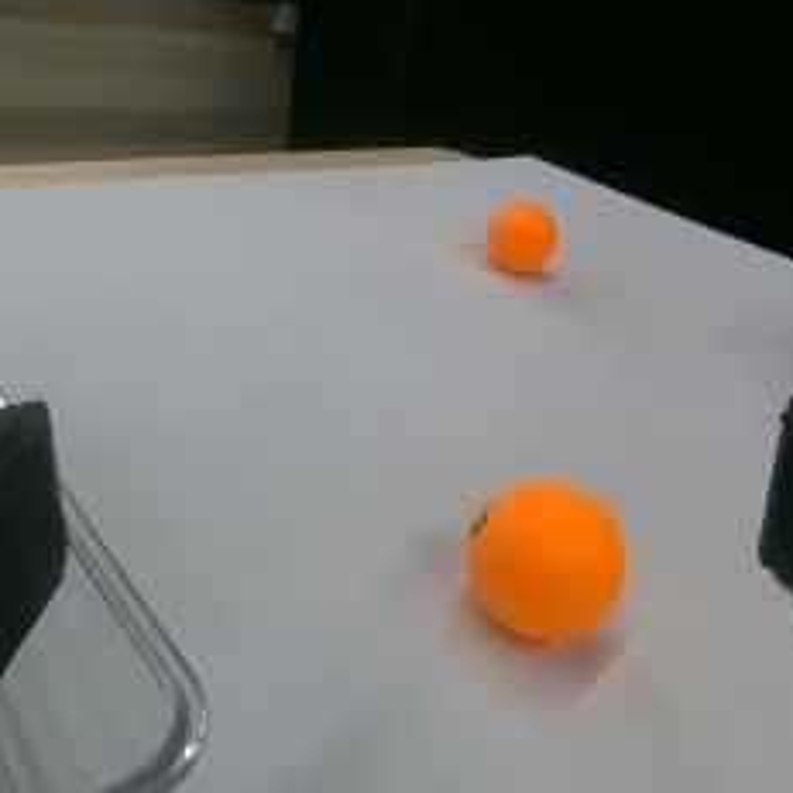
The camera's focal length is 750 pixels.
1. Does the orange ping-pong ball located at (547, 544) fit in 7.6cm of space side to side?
Yes
